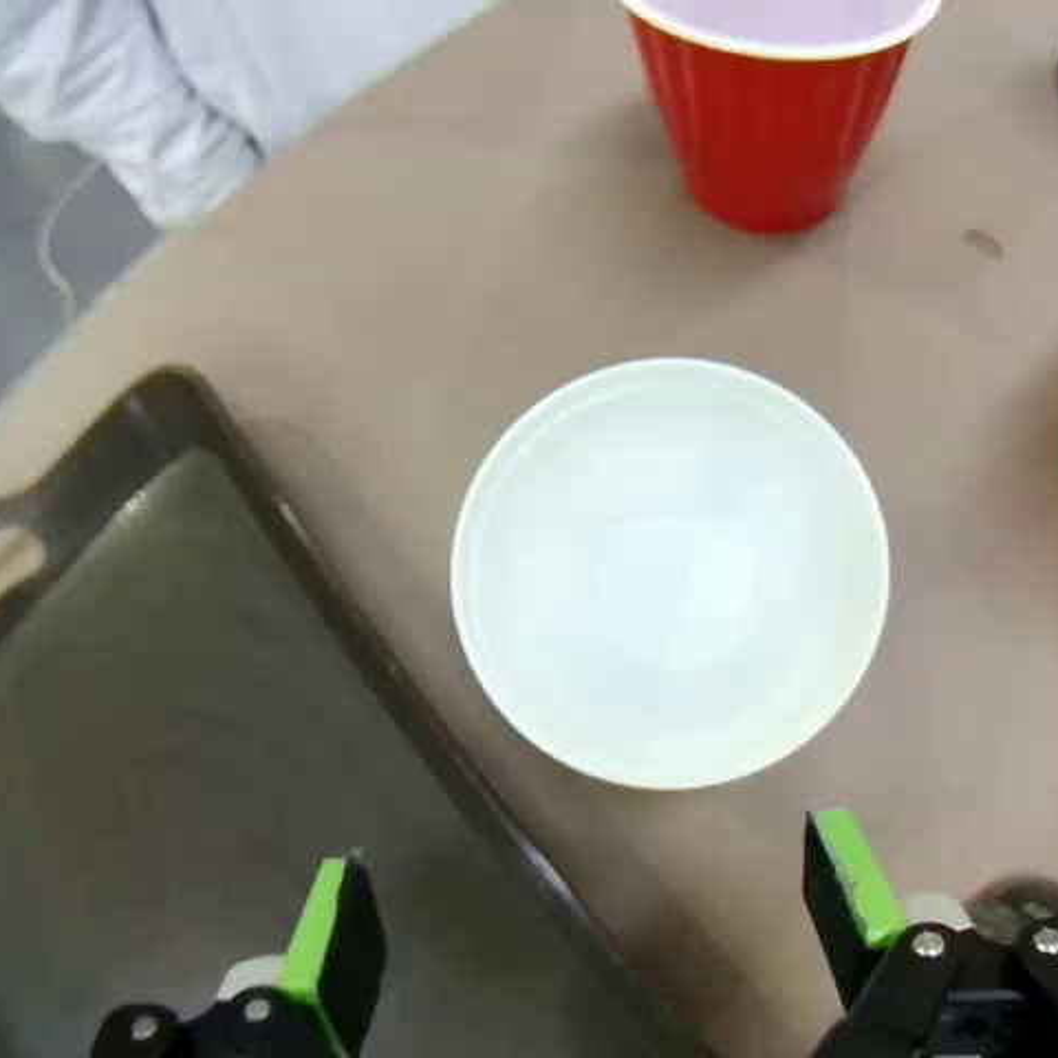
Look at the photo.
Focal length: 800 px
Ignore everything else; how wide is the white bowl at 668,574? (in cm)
Around 11.1 centimeters across.
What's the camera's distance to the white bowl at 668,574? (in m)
0.206 meters.
